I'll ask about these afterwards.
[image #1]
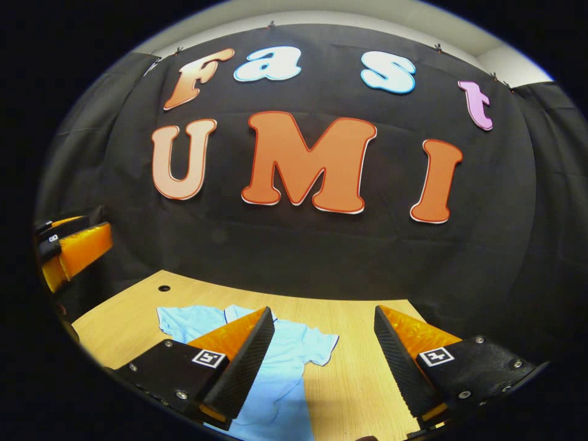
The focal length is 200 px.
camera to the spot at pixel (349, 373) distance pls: 294 mm
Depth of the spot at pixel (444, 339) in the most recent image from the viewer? 64 mm
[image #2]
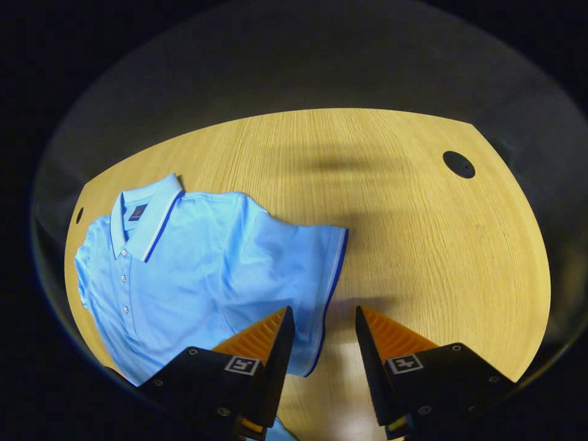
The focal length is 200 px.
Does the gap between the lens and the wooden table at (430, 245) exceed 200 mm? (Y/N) N
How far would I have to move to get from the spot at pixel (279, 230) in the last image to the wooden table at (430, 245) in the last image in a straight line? 141 mm
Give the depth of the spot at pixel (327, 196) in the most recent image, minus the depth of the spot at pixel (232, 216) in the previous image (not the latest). -410 mm
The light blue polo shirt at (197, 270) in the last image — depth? 157 mm
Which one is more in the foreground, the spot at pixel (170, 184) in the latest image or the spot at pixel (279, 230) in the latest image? the spot at pixel (279, 230) in the latest image
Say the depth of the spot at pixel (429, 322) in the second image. 114 mm
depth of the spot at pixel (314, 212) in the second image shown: 179 mm
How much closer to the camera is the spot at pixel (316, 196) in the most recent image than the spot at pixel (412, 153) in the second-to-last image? 277 mm
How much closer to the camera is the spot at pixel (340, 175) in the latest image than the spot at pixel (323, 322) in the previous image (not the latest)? 311 mm
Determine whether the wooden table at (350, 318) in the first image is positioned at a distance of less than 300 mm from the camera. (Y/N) N
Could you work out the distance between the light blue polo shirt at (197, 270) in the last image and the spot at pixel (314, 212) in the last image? 123 mm
